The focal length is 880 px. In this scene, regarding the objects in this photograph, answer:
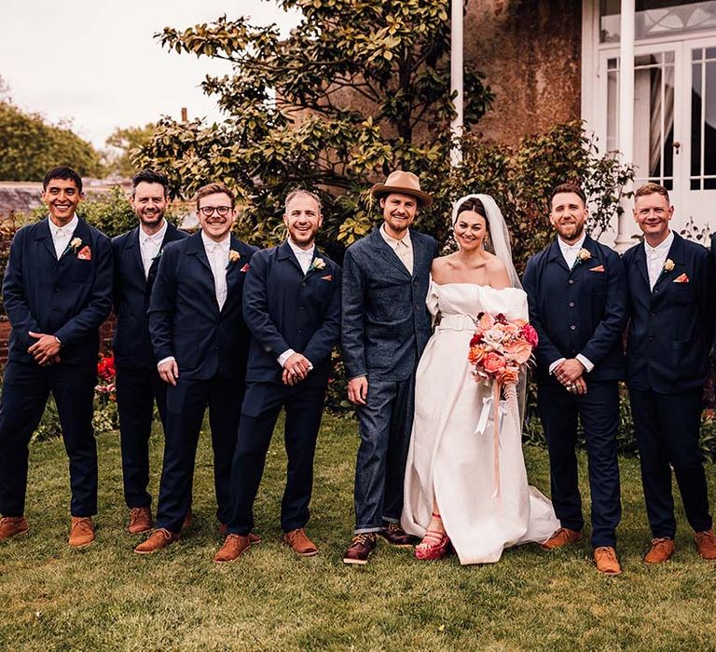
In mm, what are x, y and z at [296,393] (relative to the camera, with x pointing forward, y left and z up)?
(5398, 376, -417)

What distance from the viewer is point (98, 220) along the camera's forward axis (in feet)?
41.5

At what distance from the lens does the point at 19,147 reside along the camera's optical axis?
4456cm

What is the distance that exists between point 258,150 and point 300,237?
489 cm

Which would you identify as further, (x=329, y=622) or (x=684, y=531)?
(x=684, y=531)

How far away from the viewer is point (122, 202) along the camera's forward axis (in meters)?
13.0

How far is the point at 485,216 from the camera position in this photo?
5.54m

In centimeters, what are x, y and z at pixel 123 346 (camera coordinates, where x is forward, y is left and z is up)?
(570, 153, -13)

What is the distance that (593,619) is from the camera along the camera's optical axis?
4.44 metres

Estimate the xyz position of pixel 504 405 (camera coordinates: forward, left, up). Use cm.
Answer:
(548, -92, -50)

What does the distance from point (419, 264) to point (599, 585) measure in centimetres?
216

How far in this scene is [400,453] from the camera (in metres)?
5.64

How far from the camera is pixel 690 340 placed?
5.10 meters

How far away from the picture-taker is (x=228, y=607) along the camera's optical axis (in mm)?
4609

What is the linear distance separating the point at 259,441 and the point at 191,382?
56 centimetres

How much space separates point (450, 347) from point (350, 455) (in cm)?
280

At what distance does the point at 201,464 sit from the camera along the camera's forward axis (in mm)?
7746

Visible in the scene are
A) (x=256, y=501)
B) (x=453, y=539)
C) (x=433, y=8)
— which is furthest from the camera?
(x=433, y=8)

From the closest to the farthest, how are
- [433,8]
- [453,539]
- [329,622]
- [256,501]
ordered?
[329,622] → [453,539] → [256,501] → [433,8]

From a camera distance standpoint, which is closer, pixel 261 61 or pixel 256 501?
pixel 256 501

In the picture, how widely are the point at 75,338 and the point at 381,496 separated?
2.15m

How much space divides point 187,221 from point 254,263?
13.2 m

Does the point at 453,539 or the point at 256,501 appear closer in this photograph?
the point at 453,539
